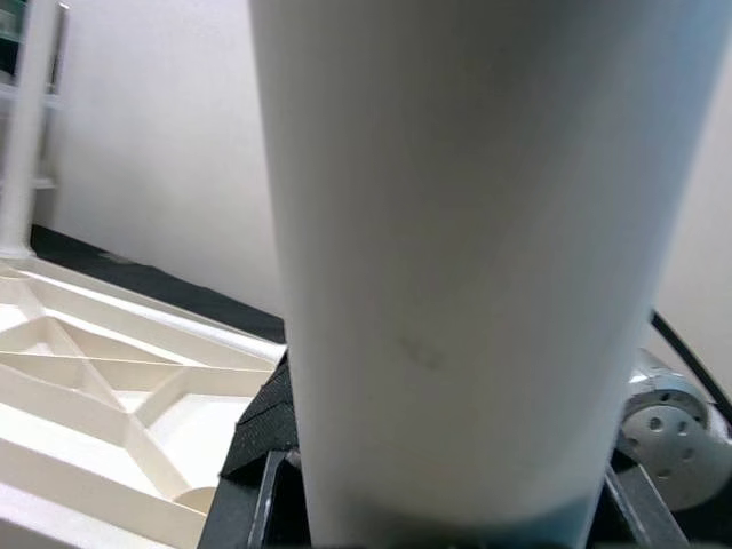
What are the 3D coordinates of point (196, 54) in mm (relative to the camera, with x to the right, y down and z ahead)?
(-282, -357, 750)

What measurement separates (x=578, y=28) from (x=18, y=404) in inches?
19.49

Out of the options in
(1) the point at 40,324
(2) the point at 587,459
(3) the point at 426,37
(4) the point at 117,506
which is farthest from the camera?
(1) the point at 40,324

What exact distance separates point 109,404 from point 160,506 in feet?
0.410

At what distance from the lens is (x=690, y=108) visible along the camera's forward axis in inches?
1.72

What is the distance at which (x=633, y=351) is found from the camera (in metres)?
0.055

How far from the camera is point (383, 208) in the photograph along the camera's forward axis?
0.045 m

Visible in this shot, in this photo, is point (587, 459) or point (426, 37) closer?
point (426, 37)

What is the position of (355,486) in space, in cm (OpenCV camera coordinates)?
(-0.2, 2.8, 6.1)

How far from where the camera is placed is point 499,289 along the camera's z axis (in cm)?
4.6

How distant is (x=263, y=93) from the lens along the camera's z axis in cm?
4.8

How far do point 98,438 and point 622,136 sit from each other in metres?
0.451

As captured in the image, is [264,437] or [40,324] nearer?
[264,437]

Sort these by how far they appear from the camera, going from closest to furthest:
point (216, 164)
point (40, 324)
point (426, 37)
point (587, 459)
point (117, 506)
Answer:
point (426, 37)
point (587, 459)
point (117, 506)
point (40, 324)
point (216, 164)

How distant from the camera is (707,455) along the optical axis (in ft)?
0.648

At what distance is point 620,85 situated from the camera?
40 mm

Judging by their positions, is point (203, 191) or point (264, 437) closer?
point (264, 437)

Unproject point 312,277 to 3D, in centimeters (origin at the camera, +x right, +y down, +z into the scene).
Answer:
(-0.6, 0.0, 5.1)

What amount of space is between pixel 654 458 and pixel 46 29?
64.6 cm

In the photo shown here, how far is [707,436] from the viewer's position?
0.195 m

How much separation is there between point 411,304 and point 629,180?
2.4cm

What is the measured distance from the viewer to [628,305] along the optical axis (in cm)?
5.1
